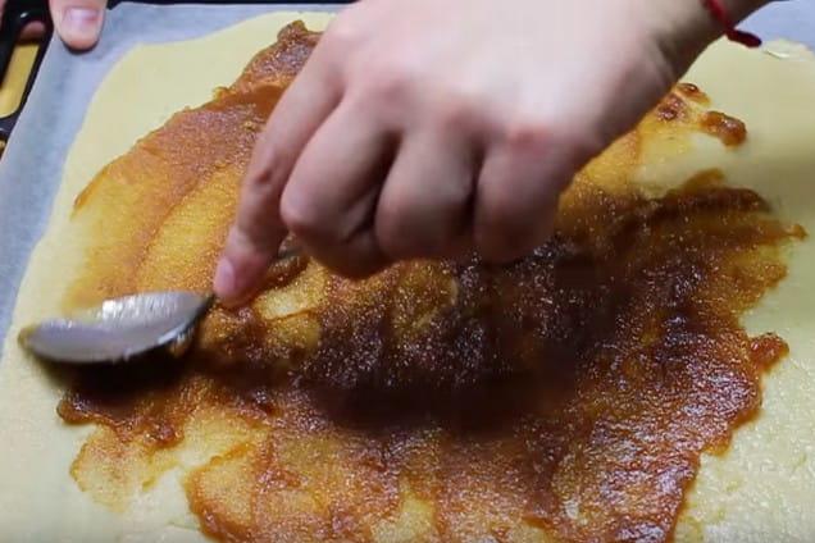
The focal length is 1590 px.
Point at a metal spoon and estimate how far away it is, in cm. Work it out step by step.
Location: (126, 325)
Endpoints: (28, 351), (297, 254)
Apparent size = sqrt((297 - 28)^2 + (351 - 254)^2) = 286 px
Real size: about 8.8 cm
Distance = focal length * real size / apparent size = 1590 * 8.8 / 286 = 48.9 cm
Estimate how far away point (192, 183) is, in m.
0.540
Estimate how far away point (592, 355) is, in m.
0.492
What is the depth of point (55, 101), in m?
0.581
